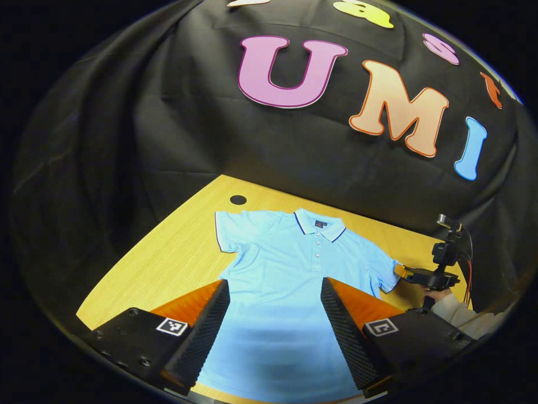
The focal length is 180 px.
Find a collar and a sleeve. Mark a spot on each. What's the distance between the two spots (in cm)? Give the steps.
Collar: pixel (333, 231), depth: about 51.7 cm
Sleeve: pixel (241, 227), depth: about 46.1 cm
Gap in the image plane: about 25.6 cm
Depth gap = 51.7 - 46.1 = 5.6 cm
Total distance = sqrt(gap in the image plane^2 + depth gap^2) = sqrt(25.6^2 + 5.6^2) = 26.2 cm
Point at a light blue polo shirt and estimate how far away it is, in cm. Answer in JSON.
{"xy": [277, 244], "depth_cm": 43.7}
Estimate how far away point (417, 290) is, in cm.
35.9
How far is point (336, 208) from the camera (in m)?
0.64
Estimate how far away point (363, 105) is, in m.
0.41
